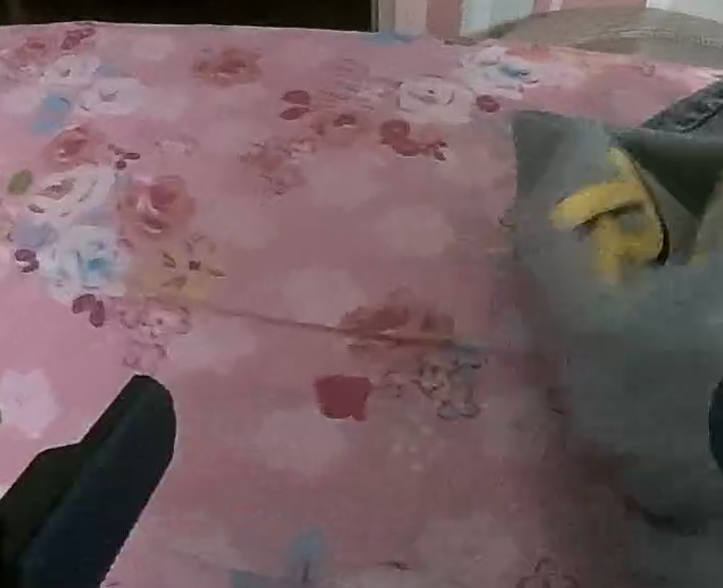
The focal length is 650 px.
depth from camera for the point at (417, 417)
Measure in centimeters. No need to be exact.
Approx. 20 cm
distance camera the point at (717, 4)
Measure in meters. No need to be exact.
Approx. 0.71 m
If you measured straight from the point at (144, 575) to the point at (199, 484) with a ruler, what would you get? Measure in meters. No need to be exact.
Approx. 0.03 m
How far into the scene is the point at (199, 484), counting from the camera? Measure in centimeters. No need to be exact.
Approx. 19 cm
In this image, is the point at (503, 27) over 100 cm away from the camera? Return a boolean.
False
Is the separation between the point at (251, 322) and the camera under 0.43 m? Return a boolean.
True
